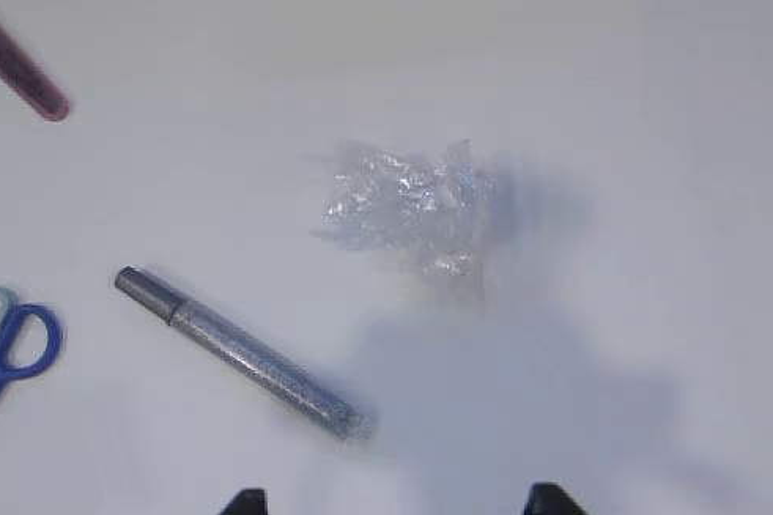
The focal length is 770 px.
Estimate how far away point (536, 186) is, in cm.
34.7
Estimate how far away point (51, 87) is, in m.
0.378
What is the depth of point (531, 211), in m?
0.345
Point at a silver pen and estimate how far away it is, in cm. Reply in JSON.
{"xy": [181, 312], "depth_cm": 34.0}
